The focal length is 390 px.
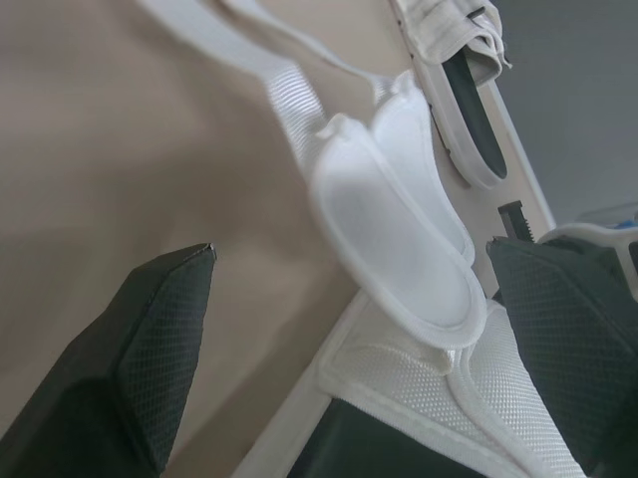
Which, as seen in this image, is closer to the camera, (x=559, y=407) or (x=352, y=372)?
(x=559, y=407)

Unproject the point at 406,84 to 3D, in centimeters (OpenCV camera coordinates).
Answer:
(3.4, -6.2, 16.1)

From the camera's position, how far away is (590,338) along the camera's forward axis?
6.3 centimetres

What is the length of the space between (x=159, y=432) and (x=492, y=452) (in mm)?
88

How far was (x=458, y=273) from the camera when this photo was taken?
129mm

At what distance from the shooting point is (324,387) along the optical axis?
11.5 cm

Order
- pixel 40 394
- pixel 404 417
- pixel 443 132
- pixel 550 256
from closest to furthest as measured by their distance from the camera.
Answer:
pixel 40 394 < pixel 550 256 < pixel 404 417 < pixel 443 132

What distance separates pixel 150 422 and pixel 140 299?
20 mm

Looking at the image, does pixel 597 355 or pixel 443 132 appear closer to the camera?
pixel 597 355

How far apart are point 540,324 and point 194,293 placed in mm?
72

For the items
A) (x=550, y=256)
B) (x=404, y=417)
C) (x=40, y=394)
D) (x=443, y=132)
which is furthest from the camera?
(x=443, y=132)

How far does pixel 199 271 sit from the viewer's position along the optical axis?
8.9 centimetres

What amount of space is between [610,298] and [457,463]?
6.9 cm

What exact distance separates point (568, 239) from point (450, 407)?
18.0 centimetres

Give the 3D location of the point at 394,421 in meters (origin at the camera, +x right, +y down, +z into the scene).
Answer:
(0.019, 0.050, 0.107)

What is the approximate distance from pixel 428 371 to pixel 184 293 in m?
0.073

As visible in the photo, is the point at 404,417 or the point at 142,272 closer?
the point at 142,272

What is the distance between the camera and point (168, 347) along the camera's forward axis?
7.1 centimetres

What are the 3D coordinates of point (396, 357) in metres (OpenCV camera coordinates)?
(0.022, 0.036, 0.117)

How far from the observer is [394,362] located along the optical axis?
0.116 meters

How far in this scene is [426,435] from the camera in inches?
4.15

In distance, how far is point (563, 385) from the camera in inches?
2.79

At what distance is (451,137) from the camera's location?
1.146ft
